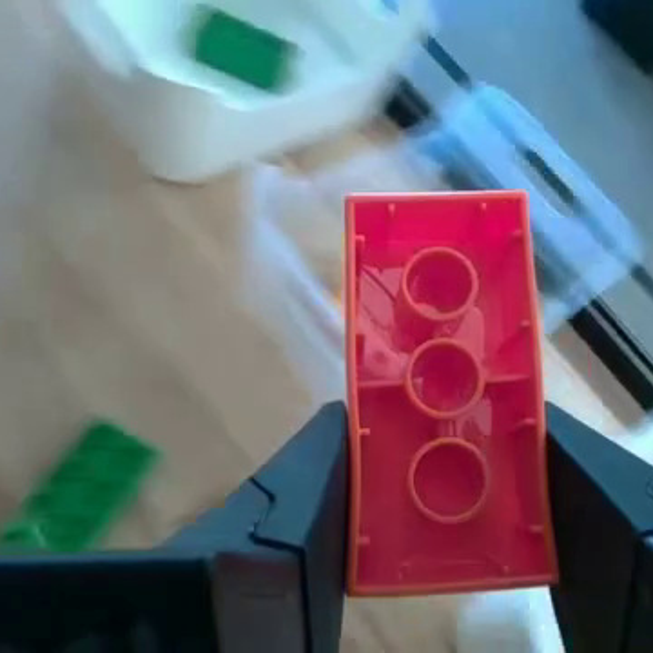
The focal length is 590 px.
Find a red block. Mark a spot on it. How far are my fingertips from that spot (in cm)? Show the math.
Where the fingertips would meet: pixel (435, 428), depth ≈ 10.9 cm
Red block: pixel (443, 389), depth ≈ 9.5 cm
Ahead = object depth - fingertip depth = 9.5 - 10.9 = -1.4 cm
Right of the fingertips ≈ 0.0 cm
Down from the fingertips ≈ -0.9 cm
Straight-line distance = √(ahead² + right² + down²) = √((-1.4)² + 0.0² + (-0.9)²) = 1.7 cm
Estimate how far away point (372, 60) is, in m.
0.377
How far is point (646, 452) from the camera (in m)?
0.277
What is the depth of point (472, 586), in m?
0.085
